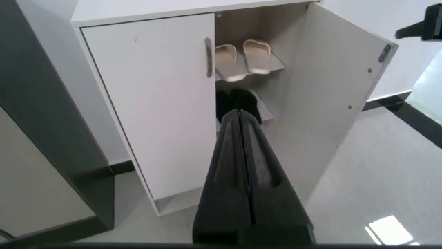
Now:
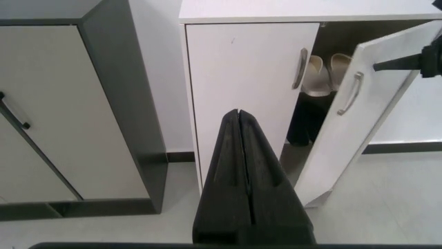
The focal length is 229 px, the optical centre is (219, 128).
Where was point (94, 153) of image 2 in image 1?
[14, 181]
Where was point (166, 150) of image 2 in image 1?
[109, 163]
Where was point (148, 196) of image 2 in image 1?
[93, 214]
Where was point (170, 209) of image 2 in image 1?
[122, 222]
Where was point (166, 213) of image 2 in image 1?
[120, 227]
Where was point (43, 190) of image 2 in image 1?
out of view
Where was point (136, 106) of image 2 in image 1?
[57, 121]
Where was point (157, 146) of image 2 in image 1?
[95, 161]
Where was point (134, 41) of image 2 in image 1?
[41, 53]
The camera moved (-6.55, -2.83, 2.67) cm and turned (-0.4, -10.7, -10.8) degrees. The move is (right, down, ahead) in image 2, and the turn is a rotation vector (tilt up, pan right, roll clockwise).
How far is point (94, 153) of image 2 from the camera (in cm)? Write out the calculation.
Same point in image 1: (14, 181)
Lens distortion: small
Without the rotation = (14, 181) rotated by (0.4, 10.7, 10.8) degrees = (76, 142)
Shift in x = 76 - 94 = -18 px
Pixels from centre = 76 - 219 = -143 px
Depth = (focal length * move right - pixels from centre * move ahead) / shift = (229 * (-6.55) - (-143) * 2.67) / (-18) = (-1499.95 - (-381.81)) / (-18) = -1118.14 / (-18) = 62.1 cm
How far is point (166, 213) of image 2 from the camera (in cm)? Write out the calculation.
Same point in image 1: (120, 227)
Lens distortion: small
Without the rotation = (120, 227) rotated by (0.4, 10.7, 10.8) degrees = (152, 204)
Shift in x = 152 - 166 = -14 px
Pixels from centre = 152 - 219 = -67 px
Depth = (focal length * move right - pixels from centre * move ahead) / shift = (229 * (-6.55) - (-67) * 2.67) / (-14) = (-1499.95 - (-178.89)) / (-14) = -1321.06 / (-14) = 94.4 cm
